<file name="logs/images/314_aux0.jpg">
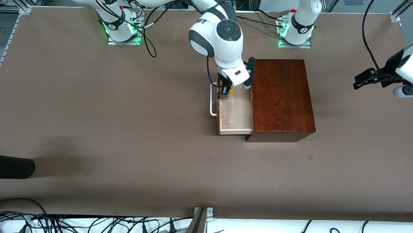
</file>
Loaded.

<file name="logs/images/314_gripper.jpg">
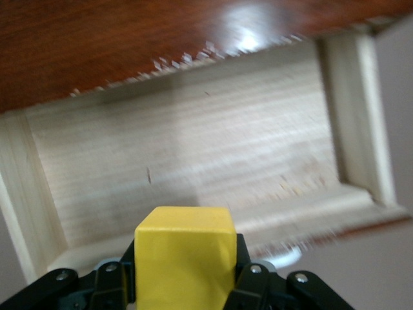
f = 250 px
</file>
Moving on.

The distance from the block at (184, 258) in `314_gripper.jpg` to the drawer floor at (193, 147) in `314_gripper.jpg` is 14.4 cm.
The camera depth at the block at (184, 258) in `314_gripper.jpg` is 11.9 cm.
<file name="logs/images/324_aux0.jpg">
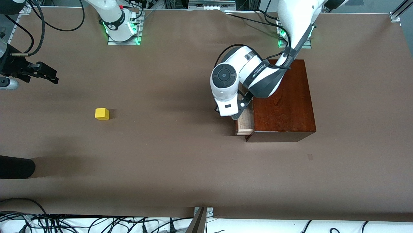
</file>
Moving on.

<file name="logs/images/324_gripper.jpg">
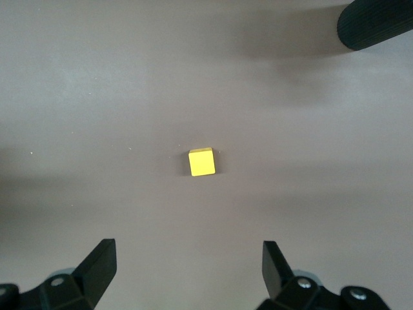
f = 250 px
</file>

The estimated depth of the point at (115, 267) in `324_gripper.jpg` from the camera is 15.6 cm.
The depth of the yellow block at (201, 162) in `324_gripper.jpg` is 51.7 cm.
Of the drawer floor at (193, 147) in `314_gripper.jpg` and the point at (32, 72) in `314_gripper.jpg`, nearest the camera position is the point at (32, 72) in `314_gripper.jpg`.
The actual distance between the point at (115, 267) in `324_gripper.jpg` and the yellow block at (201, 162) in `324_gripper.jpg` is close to 36.8 cm.
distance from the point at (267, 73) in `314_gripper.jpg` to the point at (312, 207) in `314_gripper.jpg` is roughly 13.4 cm
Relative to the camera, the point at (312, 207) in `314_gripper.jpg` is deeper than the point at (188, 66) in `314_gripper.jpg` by 6.5 cm.
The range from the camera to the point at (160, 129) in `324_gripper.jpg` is 55.2 cm.
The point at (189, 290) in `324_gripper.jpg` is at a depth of 62.8 cm.
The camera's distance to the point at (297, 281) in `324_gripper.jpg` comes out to 10.6 cm.
